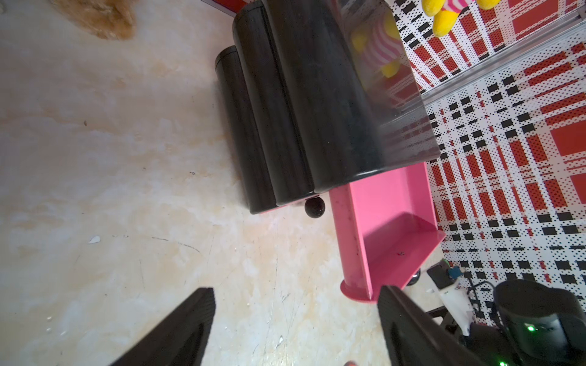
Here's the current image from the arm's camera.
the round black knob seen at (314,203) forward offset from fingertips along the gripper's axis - 19 centimeters.
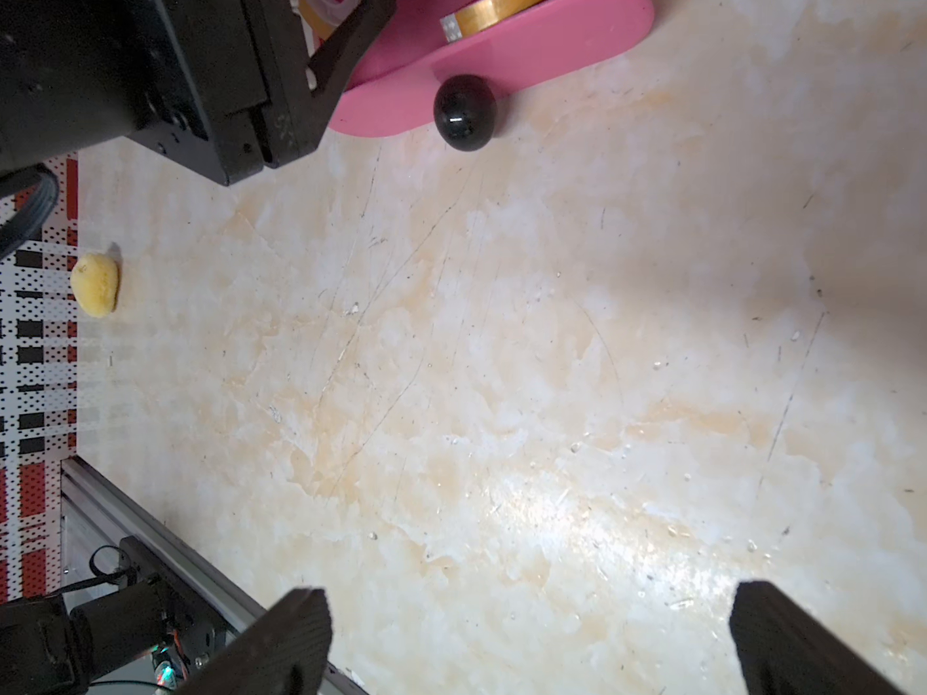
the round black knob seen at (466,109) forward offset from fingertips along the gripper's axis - 17 centimeters.
